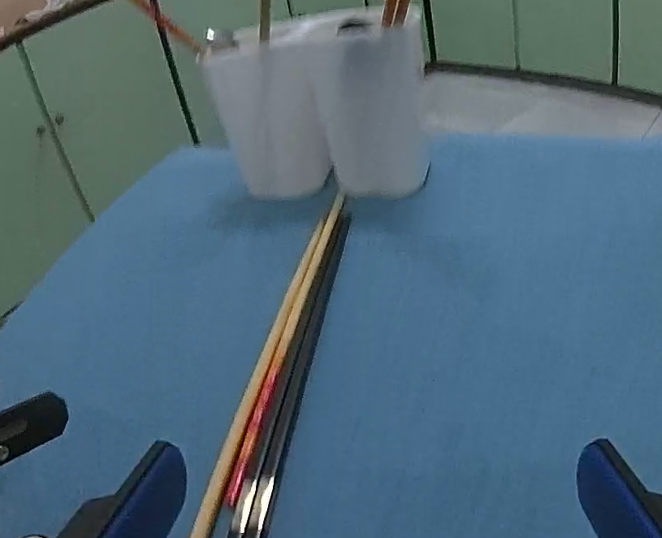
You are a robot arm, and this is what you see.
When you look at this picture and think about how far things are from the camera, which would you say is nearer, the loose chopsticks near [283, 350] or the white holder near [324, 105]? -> the loose chopsticks
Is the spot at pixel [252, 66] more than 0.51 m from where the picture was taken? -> no
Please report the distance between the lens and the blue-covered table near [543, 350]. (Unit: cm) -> ~21.8 cm
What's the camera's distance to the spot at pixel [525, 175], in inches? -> ~13.8 in
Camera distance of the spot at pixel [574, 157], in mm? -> ~362 mm
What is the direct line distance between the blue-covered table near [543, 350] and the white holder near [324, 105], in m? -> ~0.211 m
